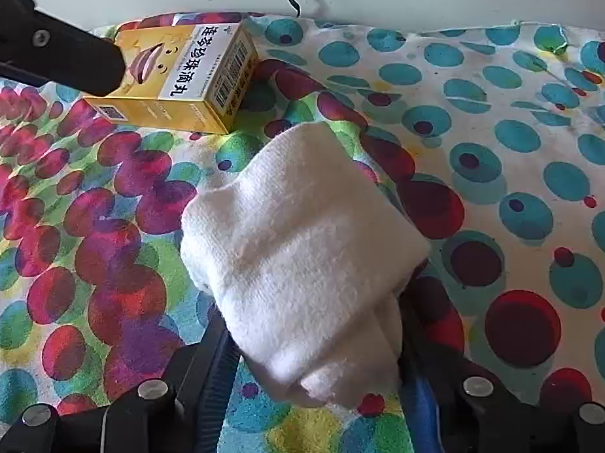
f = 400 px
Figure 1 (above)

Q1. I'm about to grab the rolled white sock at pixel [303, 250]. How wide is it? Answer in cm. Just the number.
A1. 5.1

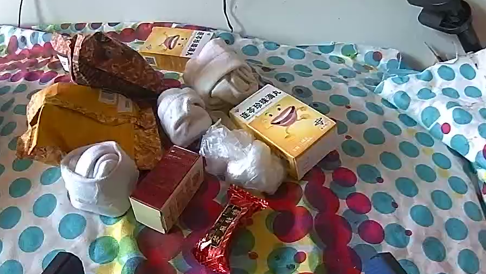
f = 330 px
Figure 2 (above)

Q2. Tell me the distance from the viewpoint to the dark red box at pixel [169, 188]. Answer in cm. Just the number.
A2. 23.6

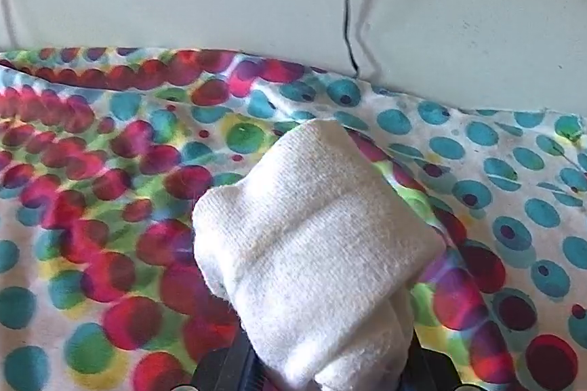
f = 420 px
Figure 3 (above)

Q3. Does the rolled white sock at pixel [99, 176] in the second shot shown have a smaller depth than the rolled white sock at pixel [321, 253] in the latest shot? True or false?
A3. false

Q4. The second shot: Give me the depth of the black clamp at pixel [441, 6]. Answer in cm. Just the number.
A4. 29.9

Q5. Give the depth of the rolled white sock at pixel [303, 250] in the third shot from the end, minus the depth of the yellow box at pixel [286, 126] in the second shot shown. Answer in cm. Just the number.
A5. -18.0

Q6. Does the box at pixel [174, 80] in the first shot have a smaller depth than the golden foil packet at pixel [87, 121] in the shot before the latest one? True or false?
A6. true

